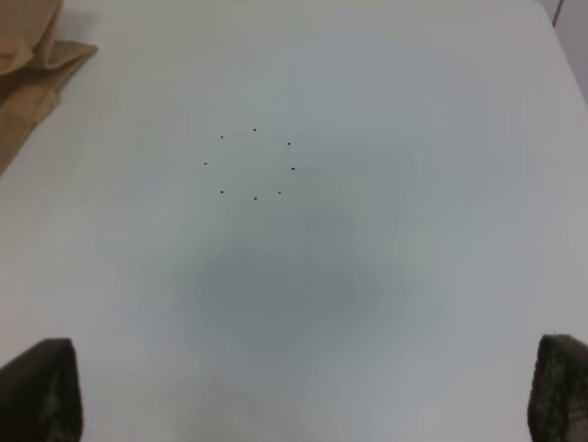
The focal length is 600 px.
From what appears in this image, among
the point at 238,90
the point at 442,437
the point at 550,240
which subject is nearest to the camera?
the point at 442,437

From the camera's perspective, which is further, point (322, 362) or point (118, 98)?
point (118, 98)

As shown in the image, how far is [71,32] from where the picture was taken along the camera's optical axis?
63.3 cm

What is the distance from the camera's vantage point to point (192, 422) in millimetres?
365

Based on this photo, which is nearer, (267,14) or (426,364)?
(426,364)

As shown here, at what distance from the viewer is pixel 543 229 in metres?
0.473

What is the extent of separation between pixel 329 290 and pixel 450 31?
0.369 meters

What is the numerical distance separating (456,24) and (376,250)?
1.107ft

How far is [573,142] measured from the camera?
54.3 centimetres

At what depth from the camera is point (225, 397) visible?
1.233 ft

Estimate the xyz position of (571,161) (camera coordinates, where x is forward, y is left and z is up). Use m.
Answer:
(0.527, -0.238, 0.051)

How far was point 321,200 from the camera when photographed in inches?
19.22

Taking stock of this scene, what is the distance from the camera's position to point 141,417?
36.7cm

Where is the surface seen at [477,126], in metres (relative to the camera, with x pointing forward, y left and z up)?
(0.554, -0.167, 0.086)

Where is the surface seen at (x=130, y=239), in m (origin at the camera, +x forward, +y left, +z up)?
(0.457, 0.124, -0.014)

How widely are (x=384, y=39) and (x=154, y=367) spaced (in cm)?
42.6

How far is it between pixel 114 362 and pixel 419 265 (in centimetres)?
22.4

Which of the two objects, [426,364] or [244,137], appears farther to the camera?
[244,137]

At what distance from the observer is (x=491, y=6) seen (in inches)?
27.28

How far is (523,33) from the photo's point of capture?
0.659m

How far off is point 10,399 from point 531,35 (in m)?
0.678

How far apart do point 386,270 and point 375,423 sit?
4.55 inches

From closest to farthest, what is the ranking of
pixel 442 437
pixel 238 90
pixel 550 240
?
pixel 442 437, pixel 550 240, pixel 238 90
